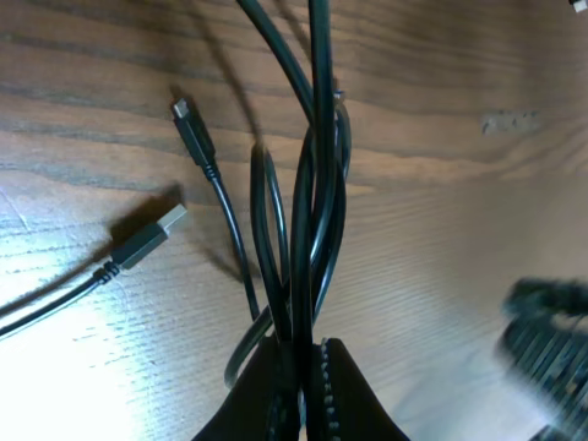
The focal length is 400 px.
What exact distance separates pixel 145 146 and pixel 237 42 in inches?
2.25

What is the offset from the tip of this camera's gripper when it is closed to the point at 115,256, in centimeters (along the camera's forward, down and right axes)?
(6.6, -1.9, -7.3)

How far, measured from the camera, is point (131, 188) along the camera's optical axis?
0.16m

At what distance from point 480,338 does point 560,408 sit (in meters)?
0.32

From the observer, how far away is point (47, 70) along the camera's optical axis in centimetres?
13.3

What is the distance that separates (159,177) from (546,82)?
31.2cm

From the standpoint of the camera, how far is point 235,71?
169mm

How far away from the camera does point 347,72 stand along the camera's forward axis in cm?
20.1

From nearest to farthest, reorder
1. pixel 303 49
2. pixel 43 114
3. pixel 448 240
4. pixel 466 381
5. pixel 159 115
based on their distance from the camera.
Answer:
pixel 43 114, pixel 159 115, pixel 303 49, pixel 448 240, pixel 466 381

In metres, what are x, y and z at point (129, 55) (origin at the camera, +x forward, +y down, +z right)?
(0.145, -0.060, -0.060)

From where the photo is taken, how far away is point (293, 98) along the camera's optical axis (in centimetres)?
18.8

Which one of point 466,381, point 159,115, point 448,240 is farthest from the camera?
point 466,381

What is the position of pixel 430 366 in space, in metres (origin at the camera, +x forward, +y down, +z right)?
(0.354, 0.132, 0.123)

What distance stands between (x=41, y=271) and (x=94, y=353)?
0.149 feet

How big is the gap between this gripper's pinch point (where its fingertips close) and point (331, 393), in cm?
2.8

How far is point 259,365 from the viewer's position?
0.08 metres

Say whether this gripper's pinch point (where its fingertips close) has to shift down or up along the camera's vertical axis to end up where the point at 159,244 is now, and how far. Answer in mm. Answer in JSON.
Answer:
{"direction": "up", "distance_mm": 24}

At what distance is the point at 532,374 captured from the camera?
0.367 feet

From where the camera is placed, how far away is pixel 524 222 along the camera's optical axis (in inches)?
14.50

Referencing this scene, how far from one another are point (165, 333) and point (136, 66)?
0.12 m

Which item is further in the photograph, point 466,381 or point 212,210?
point 466,381

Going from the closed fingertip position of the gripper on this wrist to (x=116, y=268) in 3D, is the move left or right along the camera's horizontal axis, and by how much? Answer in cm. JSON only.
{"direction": "left", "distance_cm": 7.4}

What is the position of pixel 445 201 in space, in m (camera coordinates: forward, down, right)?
(0.285, -0.014, 0.109)

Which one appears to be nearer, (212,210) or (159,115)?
(159,115)

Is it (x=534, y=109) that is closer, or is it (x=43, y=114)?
(x=43, y=114)

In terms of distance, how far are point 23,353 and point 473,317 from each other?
0.35m

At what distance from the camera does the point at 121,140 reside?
6.01 inches
